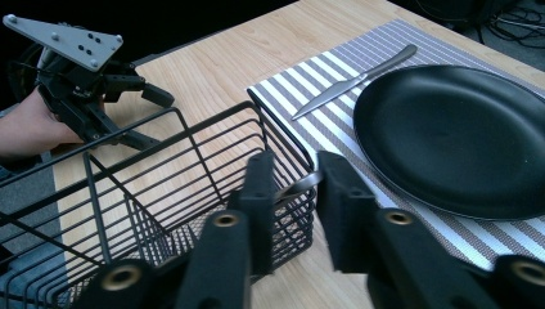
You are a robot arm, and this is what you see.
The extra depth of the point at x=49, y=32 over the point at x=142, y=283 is 19.4 cm.
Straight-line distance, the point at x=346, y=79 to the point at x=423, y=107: 10.9 cm.
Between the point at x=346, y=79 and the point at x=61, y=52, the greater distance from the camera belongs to the point at x=346, y=79.
